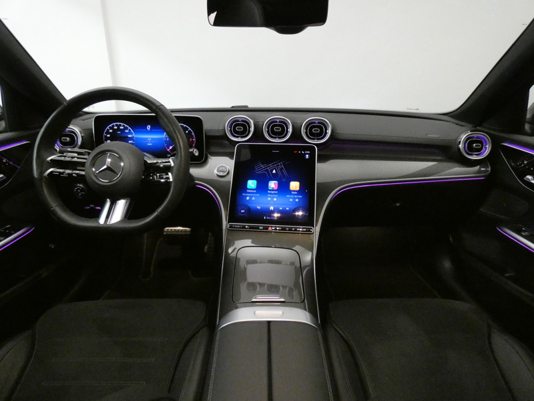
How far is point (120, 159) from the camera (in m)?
0.69
